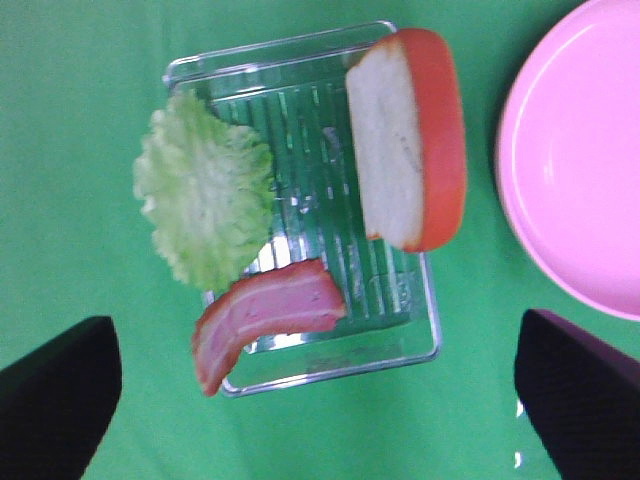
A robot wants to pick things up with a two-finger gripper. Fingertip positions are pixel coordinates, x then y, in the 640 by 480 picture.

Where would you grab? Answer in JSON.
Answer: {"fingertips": [[352, 130], [485, 127]]}

